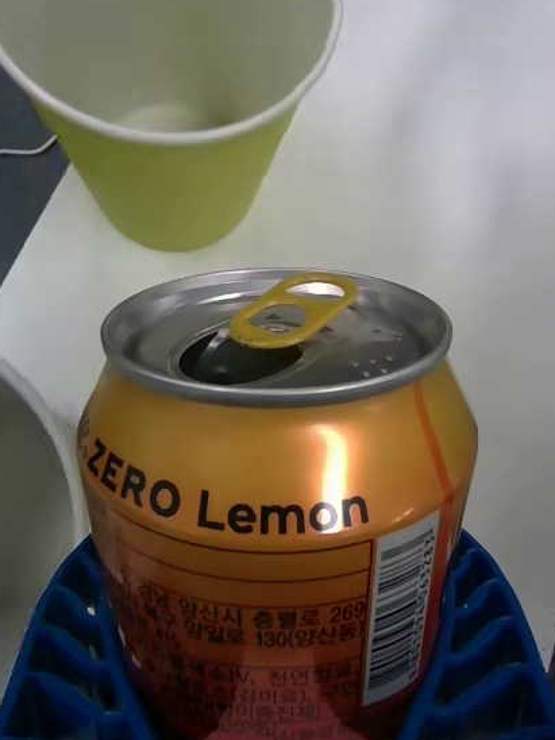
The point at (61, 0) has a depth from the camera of 356 millimeters.
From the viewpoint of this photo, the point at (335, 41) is 305 millimeters away.
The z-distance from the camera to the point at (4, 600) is 419 millimeters.
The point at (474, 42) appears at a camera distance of 620 millimeters.
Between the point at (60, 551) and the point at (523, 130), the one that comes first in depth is the point at (60, 551).
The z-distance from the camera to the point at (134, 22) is 413 millimeters.
